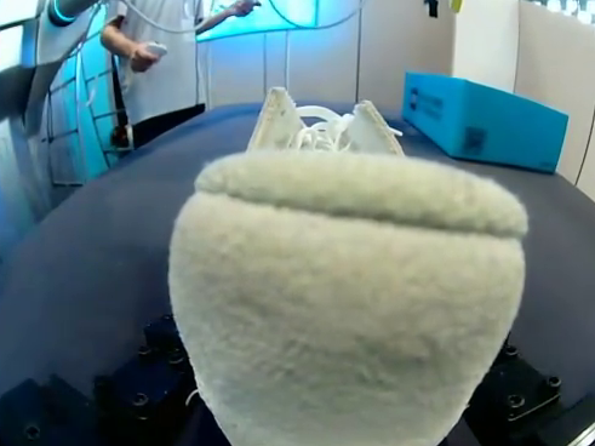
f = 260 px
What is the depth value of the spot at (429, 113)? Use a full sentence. Relative to the camera, the spot at (429, 113) sits at a depth of 453 millimeters.
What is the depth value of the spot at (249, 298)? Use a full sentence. Relative to the camera, the spot at (249, 298) sits at a depth of 43 millimeters.
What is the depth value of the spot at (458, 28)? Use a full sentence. Relative to the camera, the spot at (458, 28) sits at a depth of 1027 millimeters.
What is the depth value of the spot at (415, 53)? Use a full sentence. Relative to the camera, the spot at (415, 53) sits at a depth of 1333 millimeters.
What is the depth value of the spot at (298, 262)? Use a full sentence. Relative to the camera, the spot at (298, 262) sits at a depth of 41 millimeters.
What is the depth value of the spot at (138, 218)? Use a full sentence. Relative to the camera, the spot at (138, 218) sits at a depth of 240 millimeters.
